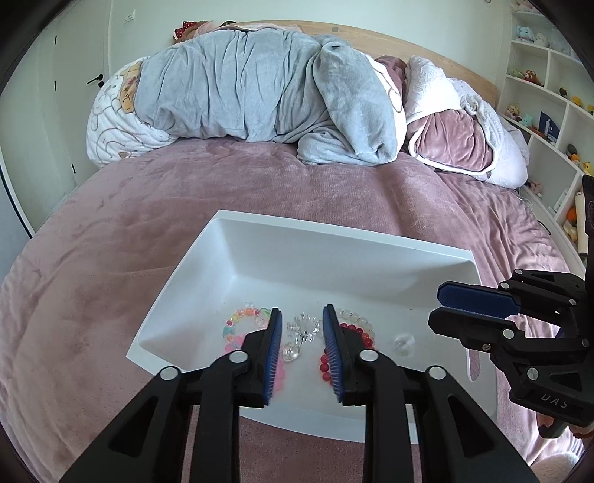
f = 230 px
(1) what is distance of the white tray at (259,256) to the camera
[centimetres] Digits only.
Solution: 26.6
(2) Distance of the spot at (440,170) from the lens? [centimetres] Digits only.
Solution: 69.4
(3) From where this photo was taken, how far away is the pink bedspread at (111,279)? [centimetres] Digits only.
Solution: 27.2
(4) Can you tell how much farther the camera is from the spot at (172,246) than from the spot at (366,380)? [centimetres] Digits only.
Solution: 27.0
(5) I need to know which of the spot at (214,90) and the spot at (379,317) is farther from the camera.
Solution: spot at (214,90)
(6) Give an estimate of the distance between the white tray at (259,256) and the pink bedspread at (111,279). [centimetres] Digits only.
Solution: 25.7
(7) How far is the spot at (379,317) from the spot at (214,90)? [centimetres] Digits only.
Solution: 70.4
